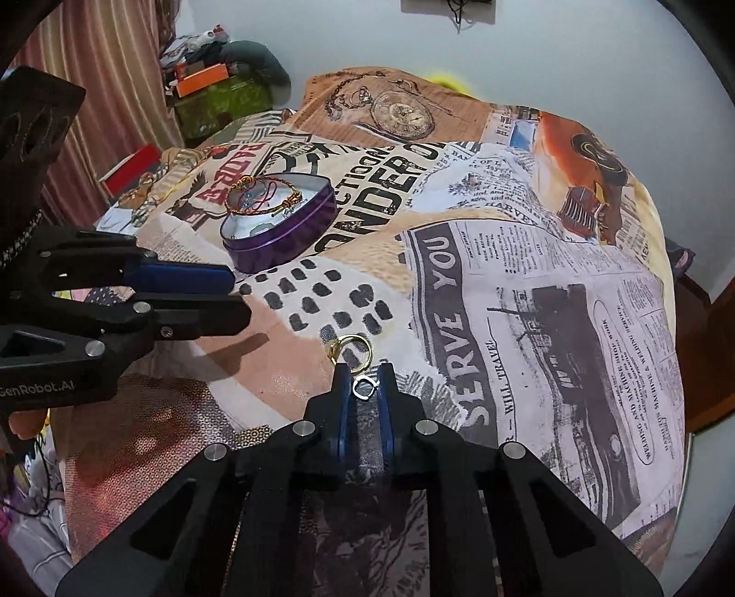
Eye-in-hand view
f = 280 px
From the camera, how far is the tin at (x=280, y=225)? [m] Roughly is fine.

0.19

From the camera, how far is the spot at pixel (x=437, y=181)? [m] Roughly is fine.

0.25

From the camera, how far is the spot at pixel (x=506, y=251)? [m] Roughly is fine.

0.17

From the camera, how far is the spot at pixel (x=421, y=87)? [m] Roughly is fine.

0.50

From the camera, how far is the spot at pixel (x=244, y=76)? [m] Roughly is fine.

1.09

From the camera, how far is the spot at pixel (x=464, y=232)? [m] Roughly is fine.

0.18

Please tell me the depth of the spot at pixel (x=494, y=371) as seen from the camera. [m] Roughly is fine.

0.12

